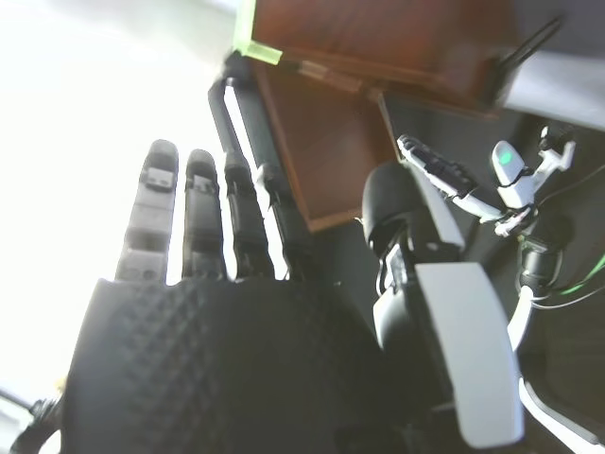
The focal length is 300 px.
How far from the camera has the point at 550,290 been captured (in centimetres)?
59.1

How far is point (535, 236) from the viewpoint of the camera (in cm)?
60.4

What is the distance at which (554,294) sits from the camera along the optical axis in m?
0.594

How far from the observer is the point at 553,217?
0.608m

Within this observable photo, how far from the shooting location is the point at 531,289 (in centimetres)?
60.2

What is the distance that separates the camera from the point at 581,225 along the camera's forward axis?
581 millimetres

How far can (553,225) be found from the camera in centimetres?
59.9

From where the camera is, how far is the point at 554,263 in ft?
1.929

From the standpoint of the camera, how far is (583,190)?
0.574 metres

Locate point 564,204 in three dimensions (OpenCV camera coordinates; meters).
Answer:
(0.541, -0.081, 0.598)
